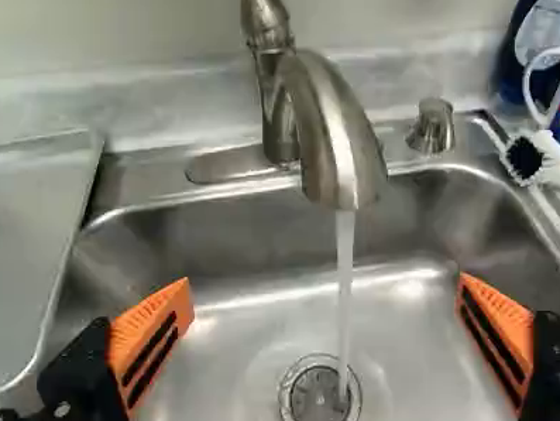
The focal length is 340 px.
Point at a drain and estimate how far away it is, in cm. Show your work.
Position in the image: (318, 418)
Opposite edges: (280, 400), (360, 400)
Size in pixels = 360 - 280 = 80 px
Actual size ≈ 11.1 cm
Distance = focal length · actual size / size in pixels = 340 · 11.1 / 80 = 47.2 cm
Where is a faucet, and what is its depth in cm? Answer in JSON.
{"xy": [315, 120], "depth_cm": 18.9}
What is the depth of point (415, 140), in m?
0.455
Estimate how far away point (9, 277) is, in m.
0.349
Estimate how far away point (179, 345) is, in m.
0.495
